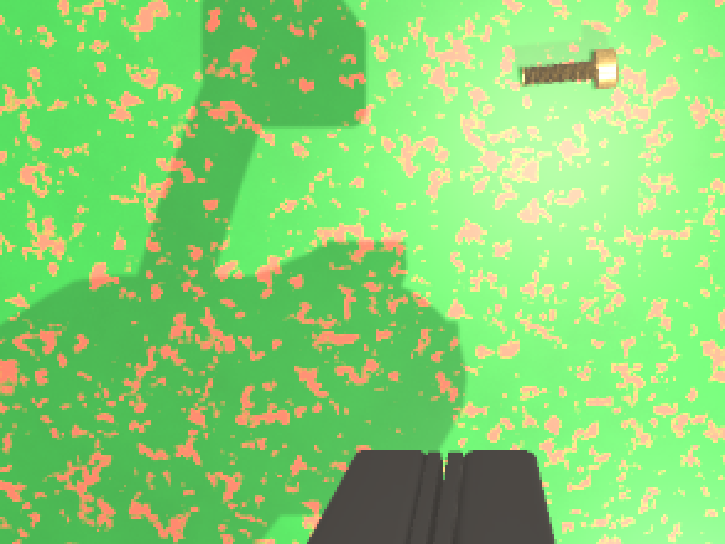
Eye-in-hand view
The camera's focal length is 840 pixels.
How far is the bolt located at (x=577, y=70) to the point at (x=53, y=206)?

Roughly 22.0 centimeters in a straight line.

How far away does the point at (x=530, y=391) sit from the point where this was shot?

Depth: 36.1 centimeters.

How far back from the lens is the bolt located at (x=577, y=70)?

I'd estimate 32.5 centimeters.

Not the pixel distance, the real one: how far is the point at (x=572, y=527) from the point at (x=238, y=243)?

Looks like 19.4 centimeters.

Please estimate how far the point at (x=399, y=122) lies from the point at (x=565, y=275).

It's about 9.4 centimeters.

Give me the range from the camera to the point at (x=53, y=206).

It's about 37.6 centimeters away.

